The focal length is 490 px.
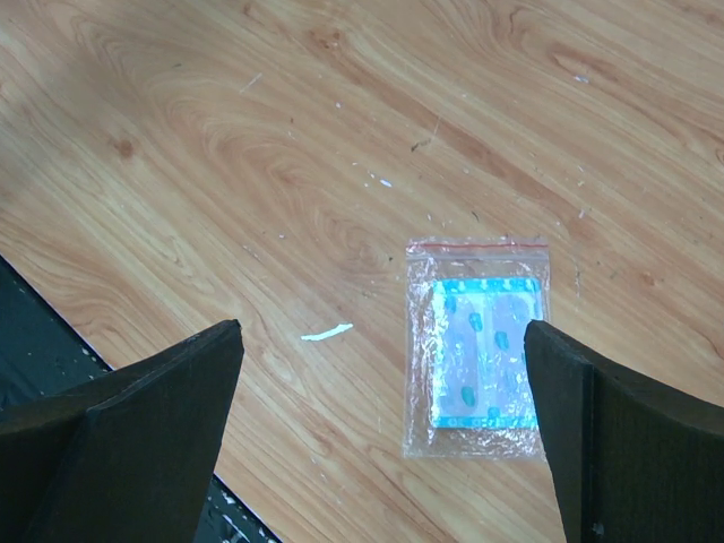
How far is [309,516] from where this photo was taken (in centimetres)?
29.1

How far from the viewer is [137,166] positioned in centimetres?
36.7

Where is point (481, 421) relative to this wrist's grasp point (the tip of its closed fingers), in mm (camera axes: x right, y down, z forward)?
(64, 69, 130)

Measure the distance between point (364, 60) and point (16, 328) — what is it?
30.8 centimetres

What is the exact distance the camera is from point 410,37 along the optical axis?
0.350 metres

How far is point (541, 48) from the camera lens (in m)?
0.329

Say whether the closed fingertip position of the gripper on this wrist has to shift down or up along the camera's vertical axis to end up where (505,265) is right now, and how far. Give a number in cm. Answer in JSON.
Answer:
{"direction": "up", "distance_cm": 2.3}

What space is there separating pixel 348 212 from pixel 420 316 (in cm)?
8.5

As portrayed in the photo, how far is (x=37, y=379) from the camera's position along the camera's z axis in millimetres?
342

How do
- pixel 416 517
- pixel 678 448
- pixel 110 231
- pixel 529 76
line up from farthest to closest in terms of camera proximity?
pixel 110 231 → pixel 529 76 → pixel 416 517 → pixel 678 448

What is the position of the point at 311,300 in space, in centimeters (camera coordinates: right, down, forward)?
(-3.2, 1.9, 32.0)

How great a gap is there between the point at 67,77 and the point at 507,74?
1.111 ft

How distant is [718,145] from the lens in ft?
0.958

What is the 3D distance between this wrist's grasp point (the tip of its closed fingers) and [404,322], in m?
0.158

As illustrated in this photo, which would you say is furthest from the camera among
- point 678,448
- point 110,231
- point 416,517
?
point 110,231

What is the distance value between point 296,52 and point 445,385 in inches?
10.32

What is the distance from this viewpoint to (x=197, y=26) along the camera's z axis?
1.268 ft

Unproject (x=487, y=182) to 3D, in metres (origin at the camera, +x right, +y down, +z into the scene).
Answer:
(0.083, -0.059, 0.315)

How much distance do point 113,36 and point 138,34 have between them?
2.1cm

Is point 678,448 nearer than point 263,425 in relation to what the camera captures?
Yes

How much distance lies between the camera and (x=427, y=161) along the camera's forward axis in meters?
0.326

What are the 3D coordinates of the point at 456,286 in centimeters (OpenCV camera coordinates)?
(5.9, 0.9, 30.0)

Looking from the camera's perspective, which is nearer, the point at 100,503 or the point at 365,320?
the point at 100,503

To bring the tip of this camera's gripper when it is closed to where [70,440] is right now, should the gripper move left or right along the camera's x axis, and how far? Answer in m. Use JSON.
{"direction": "left", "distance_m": 0.050}

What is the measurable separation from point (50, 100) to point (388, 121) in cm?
26.8

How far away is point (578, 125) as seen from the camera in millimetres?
312

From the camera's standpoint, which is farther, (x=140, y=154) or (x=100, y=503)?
(x=140, y=154)
